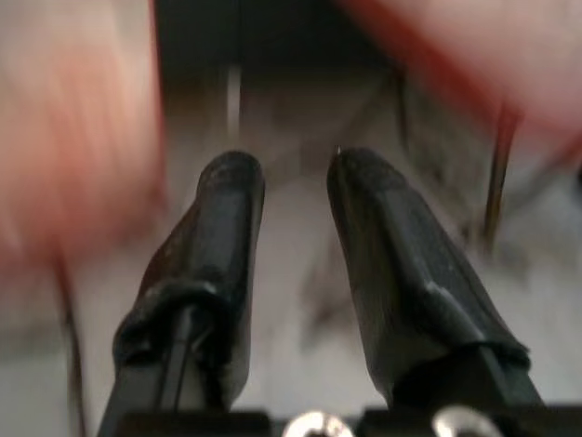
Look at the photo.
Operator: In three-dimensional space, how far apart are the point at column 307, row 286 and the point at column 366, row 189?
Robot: 805 mm
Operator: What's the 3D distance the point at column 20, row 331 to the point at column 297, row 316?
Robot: 599 mm
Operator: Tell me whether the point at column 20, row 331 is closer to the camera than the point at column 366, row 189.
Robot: nope
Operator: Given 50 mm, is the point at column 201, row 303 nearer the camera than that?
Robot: nope
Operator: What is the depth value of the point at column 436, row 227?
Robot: 69 mm
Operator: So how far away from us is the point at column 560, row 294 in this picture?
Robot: 894 mm
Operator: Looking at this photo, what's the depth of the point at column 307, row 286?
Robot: 862 mm
